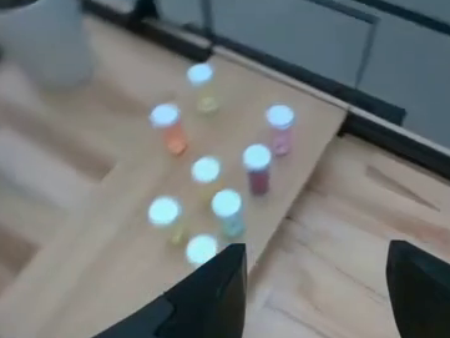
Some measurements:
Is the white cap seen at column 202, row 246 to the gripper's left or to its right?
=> The lateral correction needed for the white cap seen at column 202, row 246 is to the left.
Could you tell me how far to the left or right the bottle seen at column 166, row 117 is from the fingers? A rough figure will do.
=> Taken left-right from the claw, the bottle seen at column 166, row 117 is located 13 cm left.
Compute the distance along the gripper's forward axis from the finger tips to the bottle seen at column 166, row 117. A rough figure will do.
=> The fingertips would draw level with the bottle seen at column 166, row 117 after a forward move of 31 cm.
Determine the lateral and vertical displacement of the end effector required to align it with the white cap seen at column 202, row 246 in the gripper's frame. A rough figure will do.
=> The alignment correction needed for the white cap seen at column 202, row 246 in the tool frame is 8 cm left and 11 cm down.
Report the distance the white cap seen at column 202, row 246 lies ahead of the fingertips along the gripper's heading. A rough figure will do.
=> The approach-axis offset between the TCP and the white cap seen at column 202, row 246 is 21 cm.
